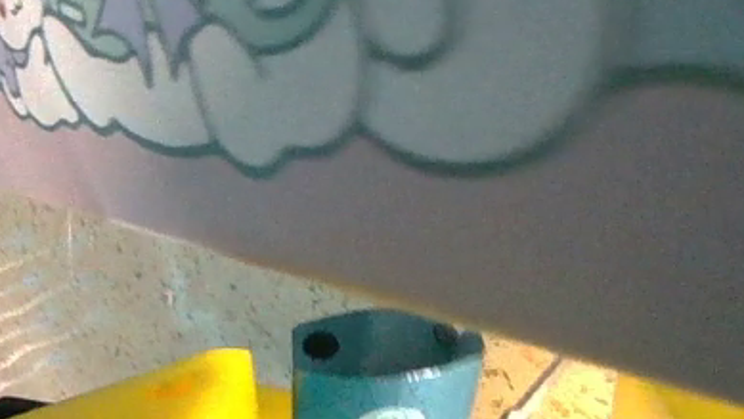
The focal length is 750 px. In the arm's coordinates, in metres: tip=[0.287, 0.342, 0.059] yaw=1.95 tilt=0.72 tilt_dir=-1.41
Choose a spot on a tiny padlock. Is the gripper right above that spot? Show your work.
Tiny padlock: at (375, 396)
Spot straight below the gripper: (613, 248)
Gap right in the image: about -0.007 m
Gap up in the image: about -0.002 m
Image right, in the arm's axes = (cos(yaw), sin(yaw)) = (cos(1.95), sin(1.95)) = (-0.370, 0.929)
Image up, in the arm's axes = (-sin(yaw), cos(yaw)) = (-0.929, -0.370)
Move = gap right * image right + gap up * image up = -0.007 * (-0.370, 0.929) + (-0.002) * (-0.929, -0.370) = (0.004, -0.006) m
New position = tip + move = (0.287, 0.342) + (0.004, -0.006) = (0.291, 0.336) m
Length of the move = sqrt(0.004^2 + (-0.006)^2) = 0.007 m
Lined up (within 0.02 m)? 0.007 < 0.02, so yes
